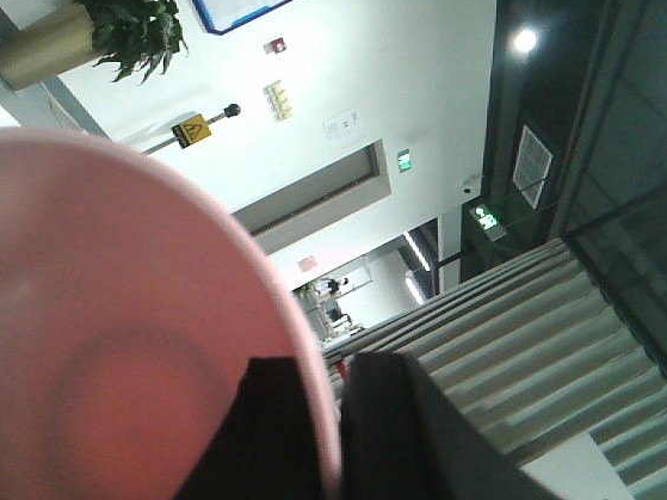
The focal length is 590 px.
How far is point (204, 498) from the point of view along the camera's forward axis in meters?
0.080

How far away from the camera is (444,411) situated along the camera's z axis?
0.095m

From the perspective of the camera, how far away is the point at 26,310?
0.150m

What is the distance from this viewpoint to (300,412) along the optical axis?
9.9 centimetres

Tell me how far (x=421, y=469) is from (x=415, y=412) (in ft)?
0.039

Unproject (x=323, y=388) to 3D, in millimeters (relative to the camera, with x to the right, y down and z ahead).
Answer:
(-2, 24, 101)

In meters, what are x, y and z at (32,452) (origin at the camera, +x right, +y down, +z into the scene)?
(-0.079, 0.053, 0.155)

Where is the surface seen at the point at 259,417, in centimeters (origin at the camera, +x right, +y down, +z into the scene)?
(-1.2, 2.8, 9.8)

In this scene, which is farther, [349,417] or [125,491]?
[125,491]

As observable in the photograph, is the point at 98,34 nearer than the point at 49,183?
No

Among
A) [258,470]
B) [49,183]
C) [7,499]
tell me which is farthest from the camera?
[7,499]

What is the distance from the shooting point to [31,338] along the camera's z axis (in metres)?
0.153

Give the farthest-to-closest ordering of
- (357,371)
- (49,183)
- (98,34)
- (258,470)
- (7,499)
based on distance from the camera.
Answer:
(98,34) → (7,499) → (49,183) → (357,371) → (258,470)

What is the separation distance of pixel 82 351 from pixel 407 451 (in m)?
0.103

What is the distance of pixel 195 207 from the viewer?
0.129 metres

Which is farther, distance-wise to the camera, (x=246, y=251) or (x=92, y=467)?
(x=92, y=467)

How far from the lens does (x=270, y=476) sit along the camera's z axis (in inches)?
3.38

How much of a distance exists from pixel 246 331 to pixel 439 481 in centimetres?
7.6

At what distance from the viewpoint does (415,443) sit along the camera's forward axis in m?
0.092

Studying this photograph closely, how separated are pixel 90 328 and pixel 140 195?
47mm

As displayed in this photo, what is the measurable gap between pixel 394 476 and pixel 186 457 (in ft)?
0.292

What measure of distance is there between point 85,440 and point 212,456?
0.088m

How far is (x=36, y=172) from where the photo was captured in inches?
4.92
